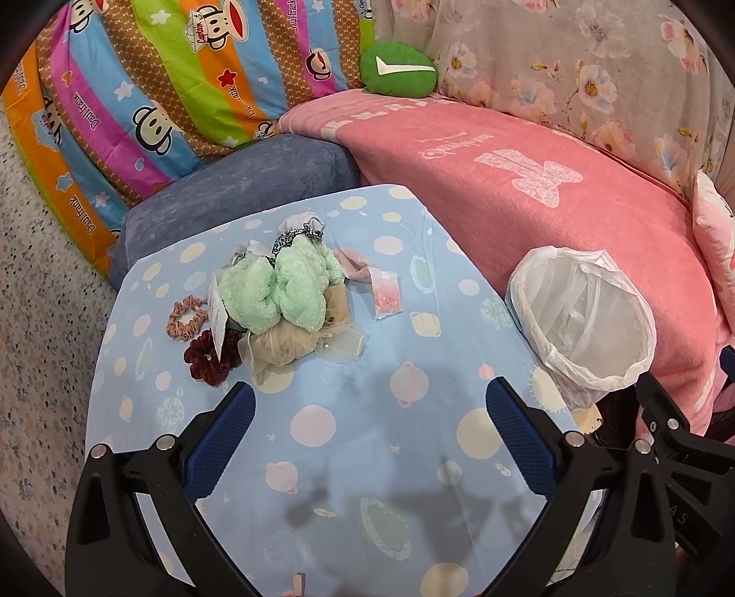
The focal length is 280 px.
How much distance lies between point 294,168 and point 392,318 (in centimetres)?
59.1

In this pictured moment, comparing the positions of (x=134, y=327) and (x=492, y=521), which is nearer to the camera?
(x=492, y=521)

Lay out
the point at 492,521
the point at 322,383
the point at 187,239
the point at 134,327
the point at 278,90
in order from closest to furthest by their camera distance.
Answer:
the point at 492,521, the point at 322,383, the point at 134,327, the point at 187,239, the point at 278,90

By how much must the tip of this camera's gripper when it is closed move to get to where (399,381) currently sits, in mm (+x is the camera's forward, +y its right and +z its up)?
(161, 34, -55)

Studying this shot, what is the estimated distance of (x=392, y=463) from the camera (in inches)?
9.29

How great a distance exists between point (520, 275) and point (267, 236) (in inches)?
16.37

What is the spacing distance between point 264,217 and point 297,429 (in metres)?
0.41

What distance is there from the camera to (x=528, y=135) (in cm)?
68.3

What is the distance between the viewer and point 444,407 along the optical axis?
0.881 ft

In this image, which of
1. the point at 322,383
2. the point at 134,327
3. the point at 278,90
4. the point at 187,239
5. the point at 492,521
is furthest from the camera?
the point at 278,90

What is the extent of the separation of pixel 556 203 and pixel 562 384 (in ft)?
1.15

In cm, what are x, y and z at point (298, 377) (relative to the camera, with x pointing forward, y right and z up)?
(30.3, -7.9, -9.0)

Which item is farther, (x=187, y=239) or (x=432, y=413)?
(x=187, y=239)

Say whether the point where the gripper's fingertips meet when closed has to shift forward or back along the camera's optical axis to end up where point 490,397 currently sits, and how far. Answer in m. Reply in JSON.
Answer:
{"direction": "back", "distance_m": 0.025}

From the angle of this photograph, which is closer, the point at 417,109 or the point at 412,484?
the point at 412,484

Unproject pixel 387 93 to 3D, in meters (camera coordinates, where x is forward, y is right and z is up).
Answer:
(1.013, 0.085, 0.906)

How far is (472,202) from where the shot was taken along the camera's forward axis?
0.52 meters

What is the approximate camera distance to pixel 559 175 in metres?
0.51

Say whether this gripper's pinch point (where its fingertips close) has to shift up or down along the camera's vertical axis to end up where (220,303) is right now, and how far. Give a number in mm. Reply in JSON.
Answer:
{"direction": "up", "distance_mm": 28}

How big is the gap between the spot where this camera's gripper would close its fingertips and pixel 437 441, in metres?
0.17

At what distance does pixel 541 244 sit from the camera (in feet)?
1.43

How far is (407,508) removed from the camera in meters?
0.20

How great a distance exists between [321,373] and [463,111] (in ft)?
3.38

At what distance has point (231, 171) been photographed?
0.75 meters

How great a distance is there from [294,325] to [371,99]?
1.07 meters

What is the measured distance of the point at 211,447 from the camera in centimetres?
6.9

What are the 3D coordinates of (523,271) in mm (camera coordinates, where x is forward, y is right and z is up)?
(353, 218, 37)
